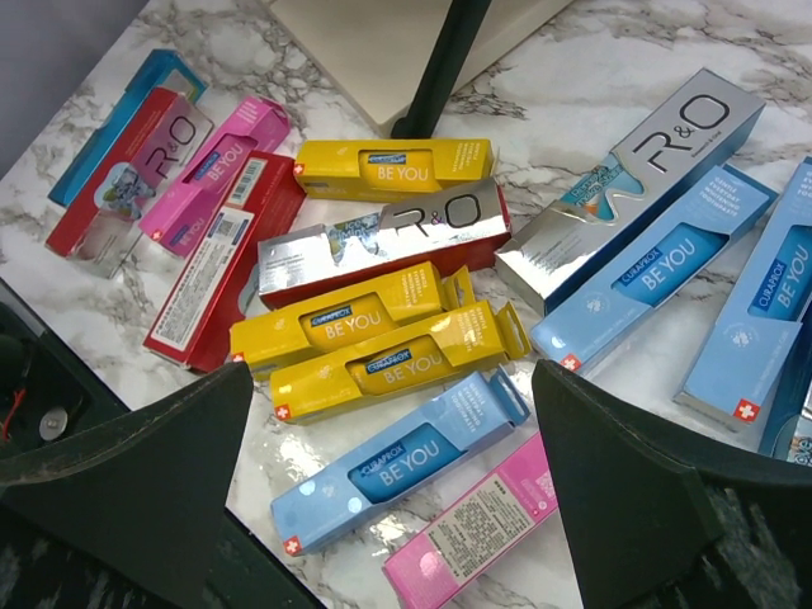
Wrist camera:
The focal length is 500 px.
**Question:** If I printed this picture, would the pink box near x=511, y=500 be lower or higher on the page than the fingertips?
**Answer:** lower

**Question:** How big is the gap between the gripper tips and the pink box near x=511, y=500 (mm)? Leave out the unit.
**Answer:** 166

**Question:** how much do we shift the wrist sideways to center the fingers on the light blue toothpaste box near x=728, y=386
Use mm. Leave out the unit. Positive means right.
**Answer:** 176

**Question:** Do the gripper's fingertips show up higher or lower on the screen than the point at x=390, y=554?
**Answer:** higher

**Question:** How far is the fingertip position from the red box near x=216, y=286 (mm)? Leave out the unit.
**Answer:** 276

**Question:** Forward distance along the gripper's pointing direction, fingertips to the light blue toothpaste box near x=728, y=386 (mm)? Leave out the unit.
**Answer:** 54

